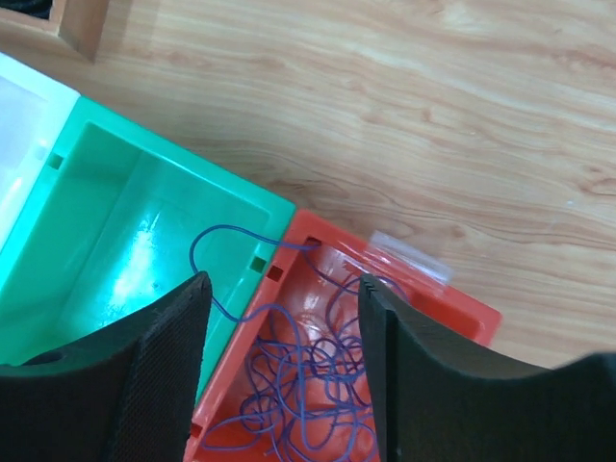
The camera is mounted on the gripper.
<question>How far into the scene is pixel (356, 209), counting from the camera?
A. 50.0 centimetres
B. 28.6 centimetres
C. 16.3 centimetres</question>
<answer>B.</answer>
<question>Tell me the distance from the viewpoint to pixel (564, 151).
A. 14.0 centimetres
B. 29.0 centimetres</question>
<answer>B.</answer>
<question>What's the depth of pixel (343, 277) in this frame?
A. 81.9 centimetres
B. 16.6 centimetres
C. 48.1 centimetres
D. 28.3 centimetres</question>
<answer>D.</answer>
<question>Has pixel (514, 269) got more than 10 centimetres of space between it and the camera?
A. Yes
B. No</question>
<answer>A.</answer>
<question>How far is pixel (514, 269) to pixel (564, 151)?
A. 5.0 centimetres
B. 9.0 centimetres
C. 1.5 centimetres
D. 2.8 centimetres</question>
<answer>B.</answer>
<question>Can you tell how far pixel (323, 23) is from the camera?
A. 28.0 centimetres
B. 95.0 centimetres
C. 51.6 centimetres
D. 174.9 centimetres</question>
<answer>A.</answer>
